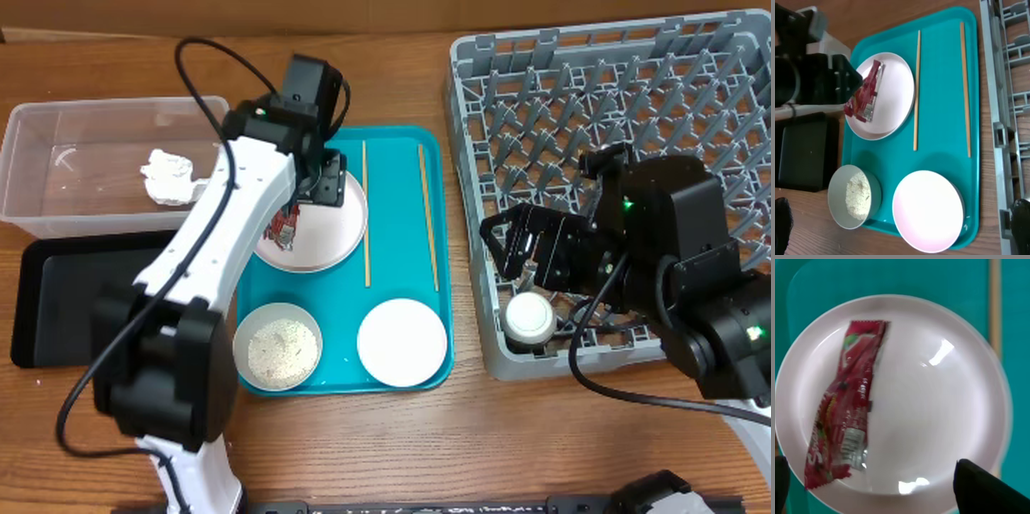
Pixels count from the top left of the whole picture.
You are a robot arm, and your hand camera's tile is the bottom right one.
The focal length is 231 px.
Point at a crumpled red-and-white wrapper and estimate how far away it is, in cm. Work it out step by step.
Pixel: (844, 407)
Edge pixels: (830, 482), (862, 321)
Size in pixels = √((862 − 830)² + (482 − 321)²) = 164 px
True size ≈ 12.8 cm
Distance from the camera = focal length × true size / size in pixels = 231 × 12.8 / 164 = 18.0 cm
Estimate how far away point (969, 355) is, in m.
0.173
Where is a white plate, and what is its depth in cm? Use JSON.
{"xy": [929, 401], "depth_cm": 19.3}
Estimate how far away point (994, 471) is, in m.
0.182
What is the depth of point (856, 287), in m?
0.193
